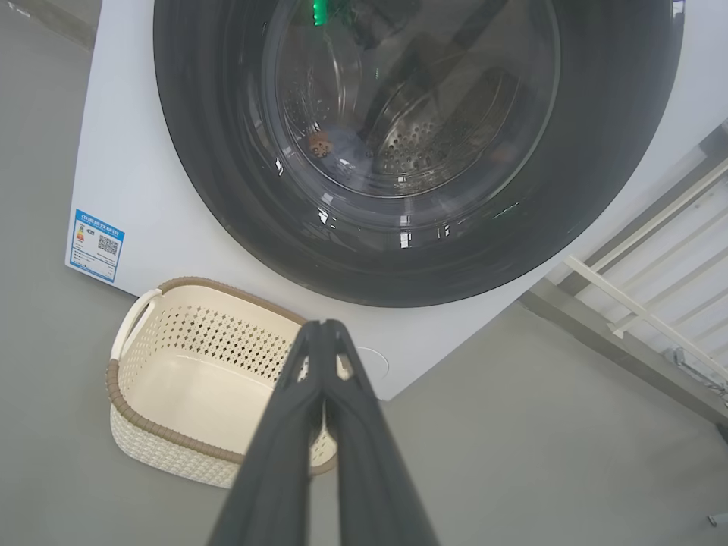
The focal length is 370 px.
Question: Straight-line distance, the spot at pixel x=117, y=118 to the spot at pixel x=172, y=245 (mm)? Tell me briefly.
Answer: About 170 millimetres apart.

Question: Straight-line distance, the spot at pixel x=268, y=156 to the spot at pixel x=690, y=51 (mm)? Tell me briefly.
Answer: About 399 millimetres apart.

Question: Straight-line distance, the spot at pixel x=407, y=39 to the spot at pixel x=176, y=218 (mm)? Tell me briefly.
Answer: About 341 millimetres apart.

